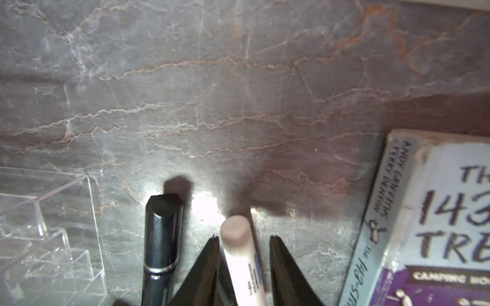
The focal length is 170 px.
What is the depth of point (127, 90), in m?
0.10
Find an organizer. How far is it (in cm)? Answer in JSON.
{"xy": [51, 267], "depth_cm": 13.0}
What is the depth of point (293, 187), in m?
0.11
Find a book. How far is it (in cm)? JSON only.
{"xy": [421, 263], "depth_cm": 8.8}
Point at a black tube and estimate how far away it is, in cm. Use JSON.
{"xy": [164, 205], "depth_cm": 9.7}
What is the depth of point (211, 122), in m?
0.10
